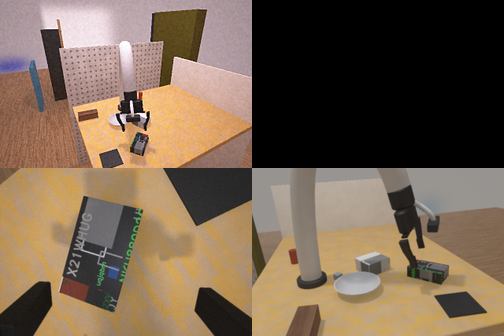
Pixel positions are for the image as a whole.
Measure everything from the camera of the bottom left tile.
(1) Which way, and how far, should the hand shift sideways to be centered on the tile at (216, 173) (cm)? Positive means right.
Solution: 11.1
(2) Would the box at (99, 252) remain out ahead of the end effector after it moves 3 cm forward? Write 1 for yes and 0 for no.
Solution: 1
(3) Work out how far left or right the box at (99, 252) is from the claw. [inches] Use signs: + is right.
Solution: -0.8
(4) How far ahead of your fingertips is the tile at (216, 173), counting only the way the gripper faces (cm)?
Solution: 8.1
